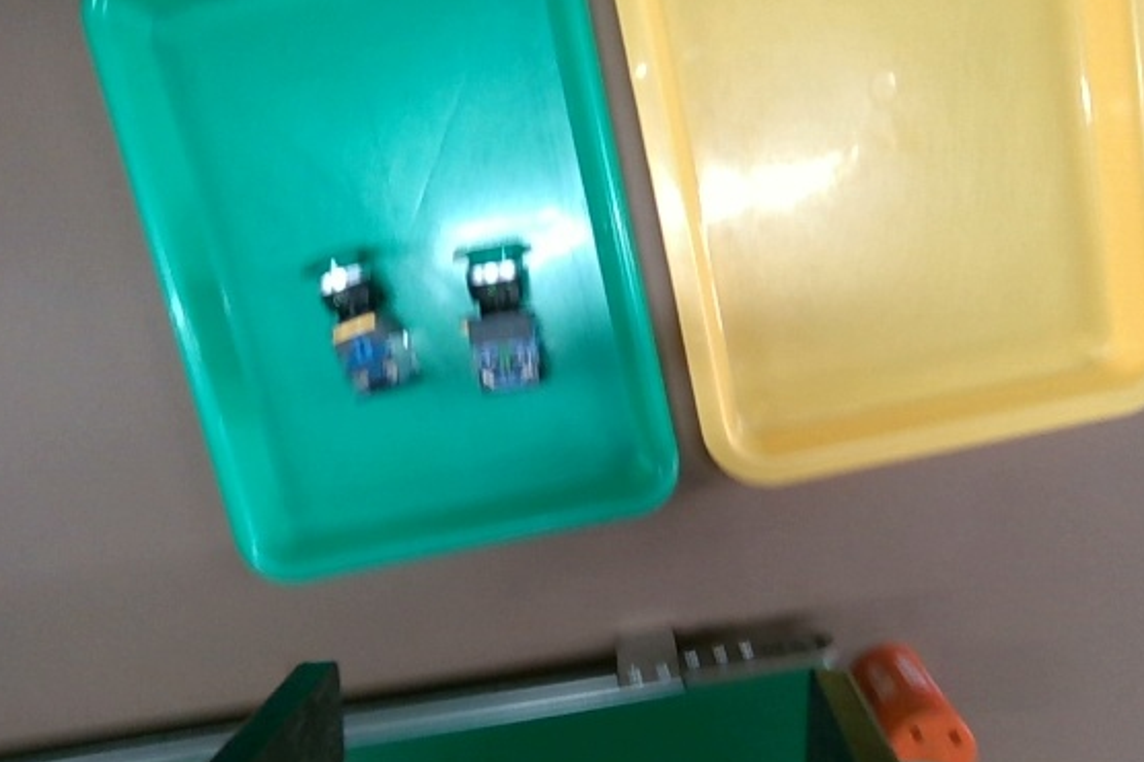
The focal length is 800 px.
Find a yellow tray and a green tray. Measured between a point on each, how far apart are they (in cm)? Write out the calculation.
Yellow tray: at (902, 97), depth ≈ 42.8 cm
Green tray: at (367, 77), depth ≈ 42.8 cm
Gap across the image ≈ 28.9 cm
Depth gap = 42.8 - 42.8 = 0.0 cm
Distance = sqrt(gap across the image^2 + depth gap^2) = sqrt(28.9^2 + 0.0^2) = 28.9 cm
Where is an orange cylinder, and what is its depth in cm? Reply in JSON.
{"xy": [924, 730], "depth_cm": 40.7}
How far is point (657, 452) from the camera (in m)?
0.442
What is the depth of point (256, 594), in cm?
47.4
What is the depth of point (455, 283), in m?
0.446
